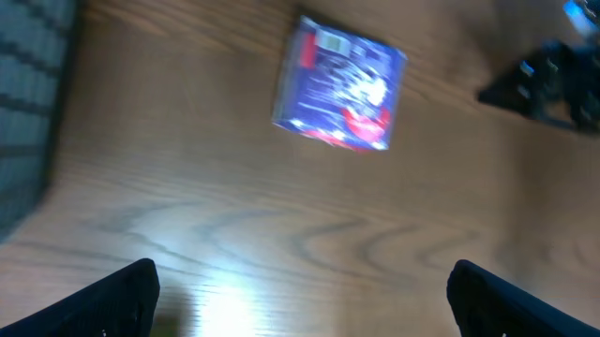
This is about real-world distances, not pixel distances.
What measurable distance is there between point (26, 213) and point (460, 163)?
533mm

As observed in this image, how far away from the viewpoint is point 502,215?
0.48 metres

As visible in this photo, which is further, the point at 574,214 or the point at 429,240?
the point at 574,214

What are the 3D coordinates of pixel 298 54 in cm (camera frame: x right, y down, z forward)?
(-0.4, -12.4, 32.9)

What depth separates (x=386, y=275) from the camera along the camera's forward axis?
0.43 meters

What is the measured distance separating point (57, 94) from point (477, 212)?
559 mm

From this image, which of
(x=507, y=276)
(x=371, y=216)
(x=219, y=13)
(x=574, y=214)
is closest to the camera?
(x=219, y=13)

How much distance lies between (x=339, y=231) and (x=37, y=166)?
0.34 meters

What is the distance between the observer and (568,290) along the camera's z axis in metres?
0.53

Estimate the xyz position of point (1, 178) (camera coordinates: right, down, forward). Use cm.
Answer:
(-22.9, 0.7, 22.9)

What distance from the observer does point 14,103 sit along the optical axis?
8.81 inches

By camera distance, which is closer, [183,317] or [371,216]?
[183,317]

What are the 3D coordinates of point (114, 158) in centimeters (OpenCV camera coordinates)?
(-20.6, -1.1, 33.2)

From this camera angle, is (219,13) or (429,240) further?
(429,240)

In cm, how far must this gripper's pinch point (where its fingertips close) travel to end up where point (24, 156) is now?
28.7

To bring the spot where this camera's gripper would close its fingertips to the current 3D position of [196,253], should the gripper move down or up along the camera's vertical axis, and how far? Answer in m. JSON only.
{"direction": "down", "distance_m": 0.066}

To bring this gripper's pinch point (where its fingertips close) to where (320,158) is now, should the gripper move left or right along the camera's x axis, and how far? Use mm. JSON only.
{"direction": "right", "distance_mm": 24}

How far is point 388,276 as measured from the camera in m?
0.43

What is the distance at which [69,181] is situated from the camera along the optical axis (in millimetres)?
321

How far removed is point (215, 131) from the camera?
36.0cm

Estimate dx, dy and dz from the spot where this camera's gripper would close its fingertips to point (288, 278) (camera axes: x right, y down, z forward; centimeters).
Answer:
(-1.7, 10.8, 29.7)

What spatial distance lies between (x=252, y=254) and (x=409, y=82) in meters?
0.32

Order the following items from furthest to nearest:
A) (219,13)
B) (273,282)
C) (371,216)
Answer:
(371,216)
(273,282)
(219,13)

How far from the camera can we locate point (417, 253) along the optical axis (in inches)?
17.47

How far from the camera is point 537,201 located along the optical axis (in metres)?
0.50

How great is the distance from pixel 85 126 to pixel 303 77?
0.785 ft

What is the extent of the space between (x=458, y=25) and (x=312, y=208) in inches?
13.58
